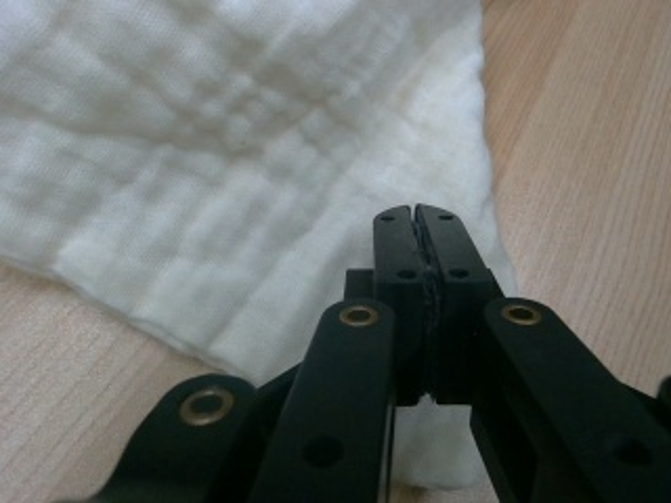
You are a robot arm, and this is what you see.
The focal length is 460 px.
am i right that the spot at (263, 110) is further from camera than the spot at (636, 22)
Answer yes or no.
No.

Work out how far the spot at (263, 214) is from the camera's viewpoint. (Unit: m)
Approximately 0.112 metres.

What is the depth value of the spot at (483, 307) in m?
Approximately 0.077 metres.

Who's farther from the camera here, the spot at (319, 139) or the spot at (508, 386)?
The spot at (319, 139).

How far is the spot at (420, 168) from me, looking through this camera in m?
Approximately 0.120 metres.

